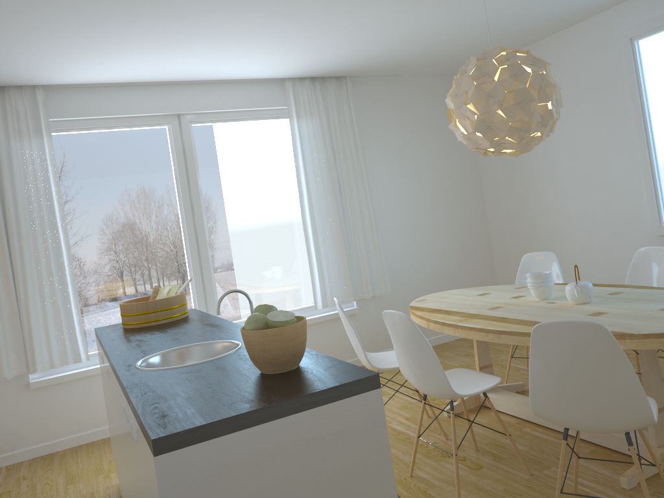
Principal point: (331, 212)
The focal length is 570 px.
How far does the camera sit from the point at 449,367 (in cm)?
485

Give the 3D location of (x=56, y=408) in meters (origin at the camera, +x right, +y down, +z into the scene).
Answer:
(-2.04, 1.45, 4.25)

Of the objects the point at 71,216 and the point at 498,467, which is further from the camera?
the point at 71,216

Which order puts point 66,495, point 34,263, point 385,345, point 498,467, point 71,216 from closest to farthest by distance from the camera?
point 498,467 → point 66,495 → point 34,263 → point 71,216 → point 385,345

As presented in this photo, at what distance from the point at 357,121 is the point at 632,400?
383 centimetres

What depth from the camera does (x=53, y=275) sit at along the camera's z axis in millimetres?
4211

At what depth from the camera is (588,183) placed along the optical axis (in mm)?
4913

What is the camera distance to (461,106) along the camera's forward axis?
125 inches

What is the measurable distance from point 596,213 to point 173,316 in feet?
11.8

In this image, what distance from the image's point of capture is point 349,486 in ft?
4.90

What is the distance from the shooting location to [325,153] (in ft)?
17.2

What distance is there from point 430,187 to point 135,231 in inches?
113

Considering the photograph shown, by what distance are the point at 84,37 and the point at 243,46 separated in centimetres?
107

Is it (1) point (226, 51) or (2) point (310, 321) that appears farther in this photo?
(2) point (310, 321)

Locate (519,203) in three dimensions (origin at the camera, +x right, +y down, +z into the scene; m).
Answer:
(1.85, -0.09, 5.67)

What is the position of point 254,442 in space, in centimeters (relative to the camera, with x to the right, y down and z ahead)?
(-19, 56, 140)

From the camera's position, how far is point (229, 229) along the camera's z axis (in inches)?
197

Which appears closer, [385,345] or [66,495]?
[66,495]

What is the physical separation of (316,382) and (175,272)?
3457mm

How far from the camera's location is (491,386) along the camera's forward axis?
9.08 feet

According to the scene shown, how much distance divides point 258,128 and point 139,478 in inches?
149

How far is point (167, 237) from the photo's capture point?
15.7ft

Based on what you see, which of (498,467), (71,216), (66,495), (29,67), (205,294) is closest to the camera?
(498,467)
